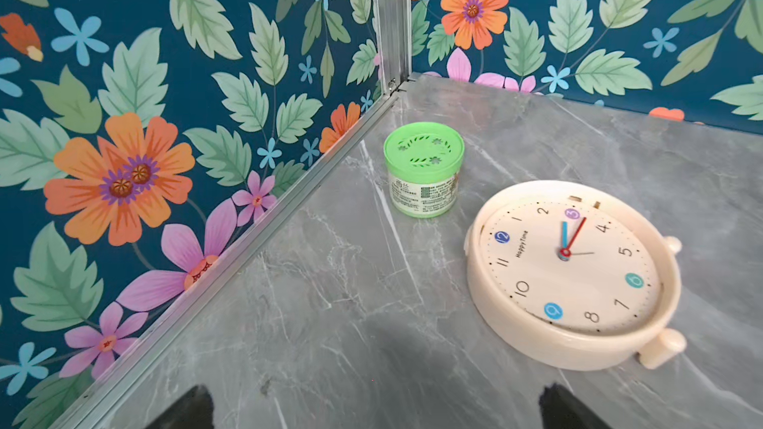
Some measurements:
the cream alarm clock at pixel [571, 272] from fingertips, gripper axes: 12 cm to the right, then 5 cm down, then 12 cm forward
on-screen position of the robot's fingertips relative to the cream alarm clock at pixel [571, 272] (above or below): below
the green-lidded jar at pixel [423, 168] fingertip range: 20 cm
